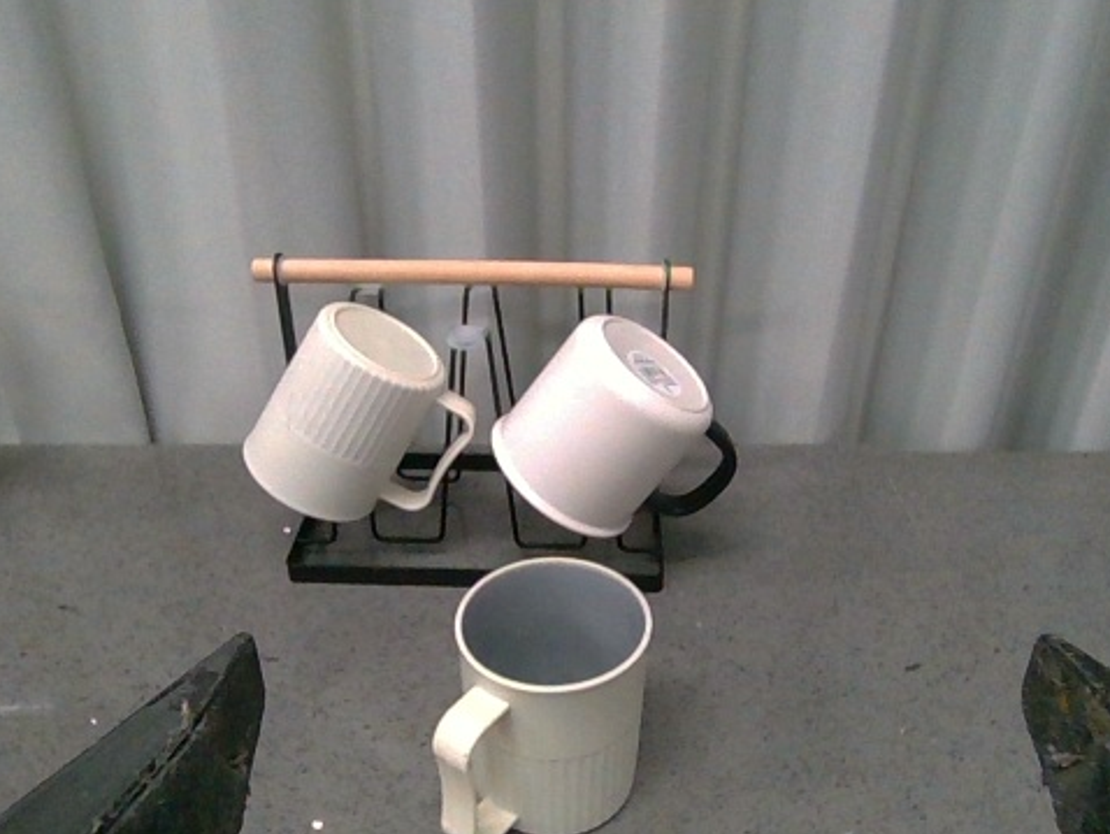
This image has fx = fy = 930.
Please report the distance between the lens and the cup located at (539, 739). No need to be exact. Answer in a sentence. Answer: The range from the camera to the cup located at (539, 739) is 0.37 meters.
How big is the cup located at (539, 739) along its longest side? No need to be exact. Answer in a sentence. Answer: Taking its longest dimension, the cup located at (539, 739) measures about 0.12 meters.
